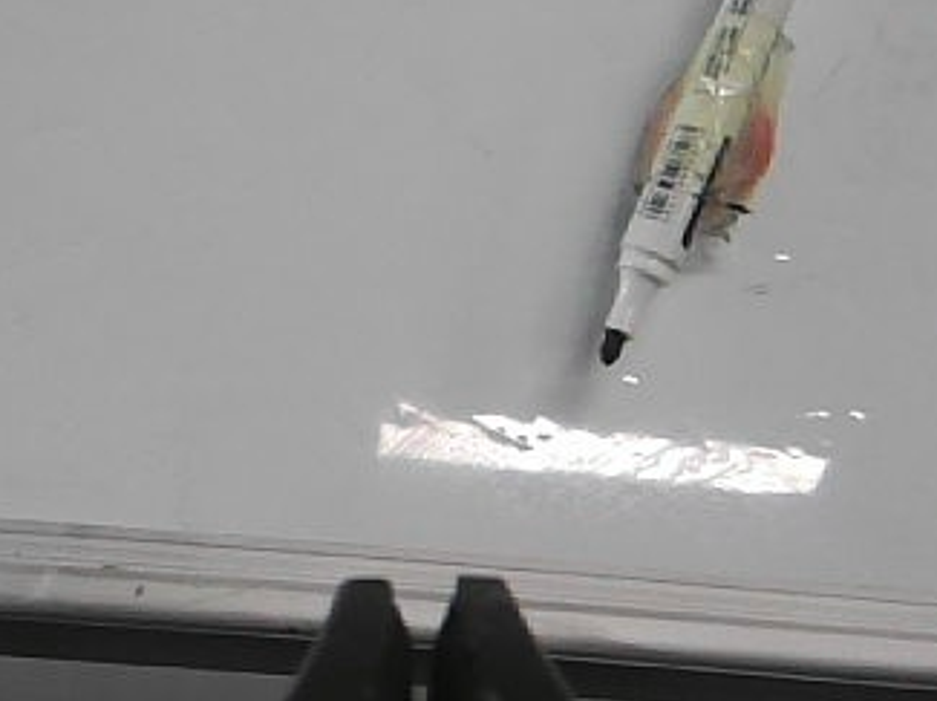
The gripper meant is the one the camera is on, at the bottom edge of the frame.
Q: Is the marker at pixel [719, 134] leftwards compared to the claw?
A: nope
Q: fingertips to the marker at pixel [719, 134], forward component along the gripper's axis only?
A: approximately 21.2 cm
